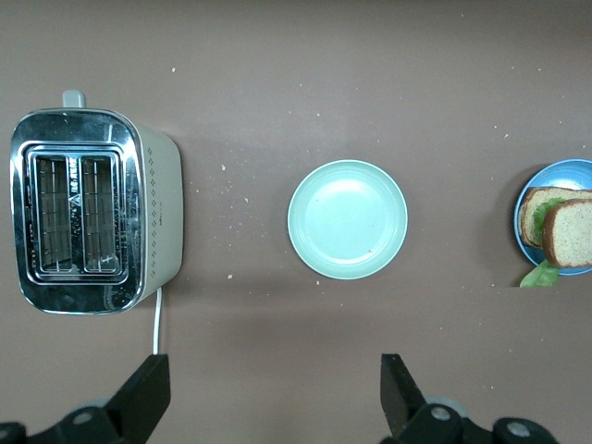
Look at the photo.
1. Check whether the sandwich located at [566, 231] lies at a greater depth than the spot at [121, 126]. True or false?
True
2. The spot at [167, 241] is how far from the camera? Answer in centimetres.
51.4
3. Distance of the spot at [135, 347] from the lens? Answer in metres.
0.621
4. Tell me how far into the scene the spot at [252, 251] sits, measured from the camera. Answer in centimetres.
61.3
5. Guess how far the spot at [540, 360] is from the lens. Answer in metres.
0.649
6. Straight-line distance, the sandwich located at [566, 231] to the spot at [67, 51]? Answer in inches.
33.1
